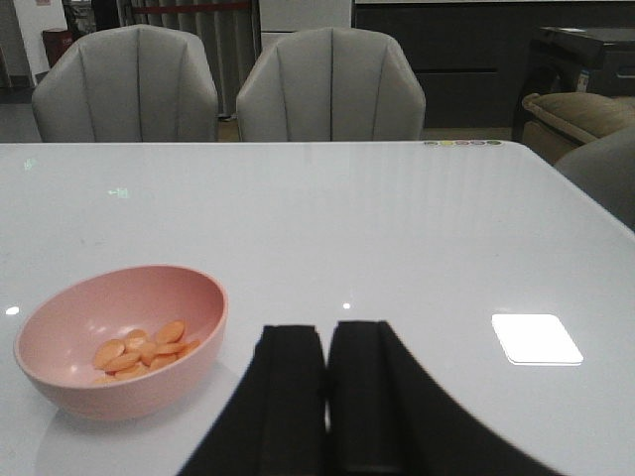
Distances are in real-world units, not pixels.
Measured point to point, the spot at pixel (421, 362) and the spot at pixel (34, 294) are 353 millimeters apart.
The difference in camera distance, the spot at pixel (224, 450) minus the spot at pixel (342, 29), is -1176 millimeters.
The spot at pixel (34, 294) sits 456 millimeters from the camera.
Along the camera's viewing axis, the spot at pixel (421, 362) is 364 millimeters out.
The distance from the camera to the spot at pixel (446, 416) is 77 millimeters.
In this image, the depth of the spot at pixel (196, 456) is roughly 70 millimeters.
